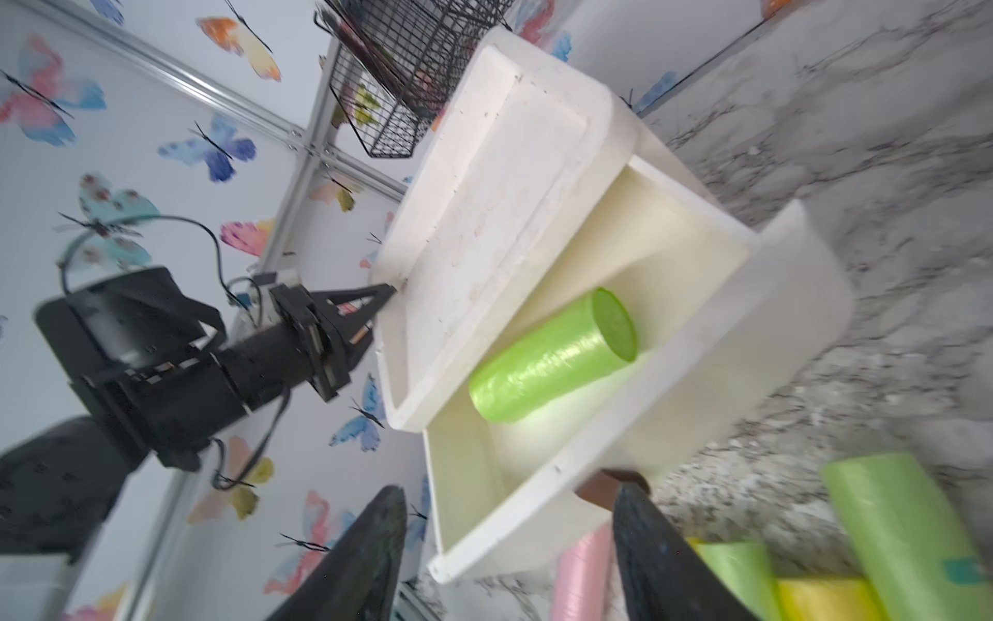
Of the green roll near <584, 343> and the pink roll near <584, 561>, the one the claw is nearest to is the green roll.
From the current fingertip position, the yellow roll near <815, 598> is reached by moving 19.5 cm right, 15.8 cm down and 5.7 cm forward.
